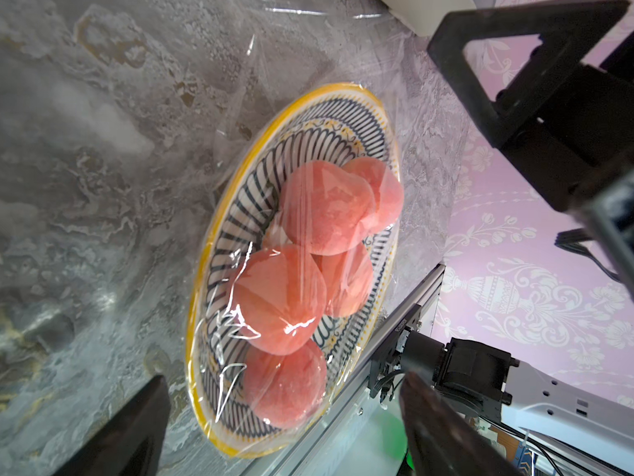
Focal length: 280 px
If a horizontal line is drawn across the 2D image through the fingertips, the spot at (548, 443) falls below it.
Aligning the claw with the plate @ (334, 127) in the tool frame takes 2.9 centimeters to the right and 6.3 centimeters up.
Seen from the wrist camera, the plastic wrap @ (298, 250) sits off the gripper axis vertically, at 1.9 centimeters up.
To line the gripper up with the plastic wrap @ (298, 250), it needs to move 0.6 centimeters to the right.
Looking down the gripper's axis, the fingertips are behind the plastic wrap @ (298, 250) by 5.2 centimeters.
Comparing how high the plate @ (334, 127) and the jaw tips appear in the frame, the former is higher.
